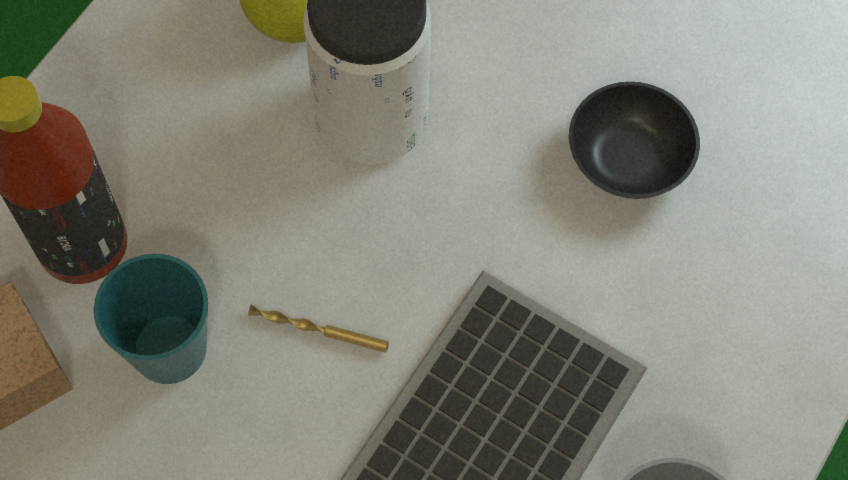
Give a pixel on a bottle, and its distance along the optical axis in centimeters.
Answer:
(57, 187), 87.8 centimeters

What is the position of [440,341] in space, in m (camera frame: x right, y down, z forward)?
(0.011, 0.068, 0.977)

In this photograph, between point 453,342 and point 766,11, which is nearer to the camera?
point 453,342

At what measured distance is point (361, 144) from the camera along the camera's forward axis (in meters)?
1.013

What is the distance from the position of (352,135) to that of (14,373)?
275 millimetres

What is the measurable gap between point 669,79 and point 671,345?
21.0 cm

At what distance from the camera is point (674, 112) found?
41.05 inches

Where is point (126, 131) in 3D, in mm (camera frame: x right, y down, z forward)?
(-216, -79, 1055)

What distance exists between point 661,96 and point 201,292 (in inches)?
14.22

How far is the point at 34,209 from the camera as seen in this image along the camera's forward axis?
895 mm

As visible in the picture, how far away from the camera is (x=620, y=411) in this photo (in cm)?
96.1

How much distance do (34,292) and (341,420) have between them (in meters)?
0.232

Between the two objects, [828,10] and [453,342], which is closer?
[453,342]

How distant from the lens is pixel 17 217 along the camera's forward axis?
0.920m

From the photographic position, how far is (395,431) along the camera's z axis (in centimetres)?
94.8

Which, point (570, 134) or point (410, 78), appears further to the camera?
point (570, 134)

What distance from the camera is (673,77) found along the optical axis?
3.541 ft

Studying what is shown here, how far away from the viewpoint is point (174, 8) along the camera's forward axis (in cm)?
109.8
